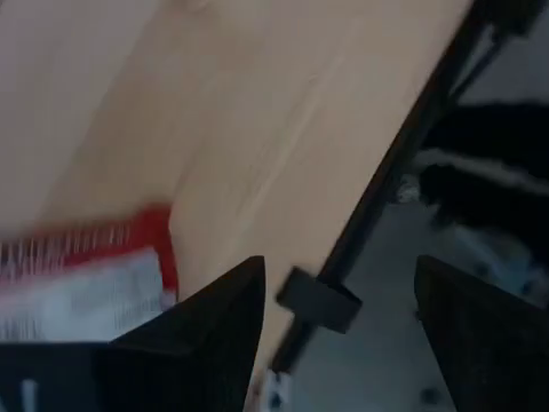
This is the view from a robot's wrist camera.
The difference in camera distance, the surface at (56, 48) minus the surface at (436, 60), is -2.6 inches.
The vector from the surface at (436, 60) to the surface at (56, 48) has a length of 8.6 inches.
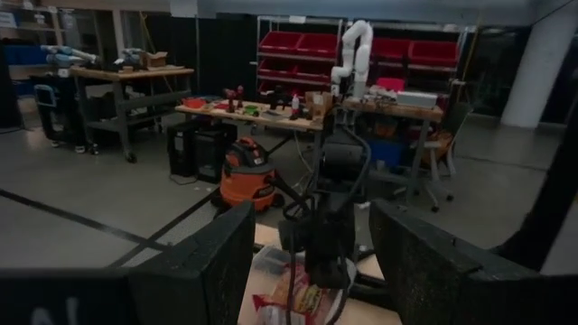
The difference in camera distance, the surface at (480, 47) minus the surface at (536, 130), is -32.7 inches.
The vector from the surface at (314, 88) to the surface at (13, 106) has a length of 170.2 inches.
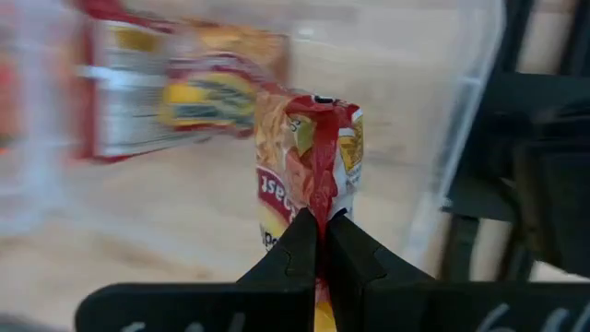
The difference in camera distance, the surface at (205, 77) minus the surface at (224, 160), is -4.3 inches.
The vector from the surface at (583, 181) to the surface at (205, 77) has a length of 9.5 inches.
